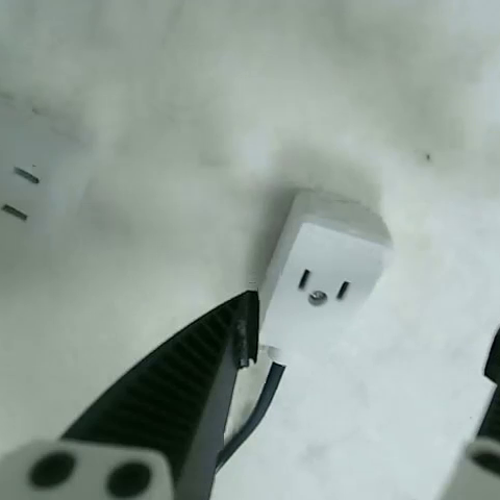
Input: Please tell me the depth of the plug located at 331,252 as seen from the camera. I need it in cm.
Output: It's roughly 14.9cm from the lens.
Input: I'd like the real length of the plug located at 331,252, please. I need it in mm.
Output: My estimate is 61mm.
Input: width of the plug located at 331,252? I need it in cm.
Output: Roughly 3.4cm.
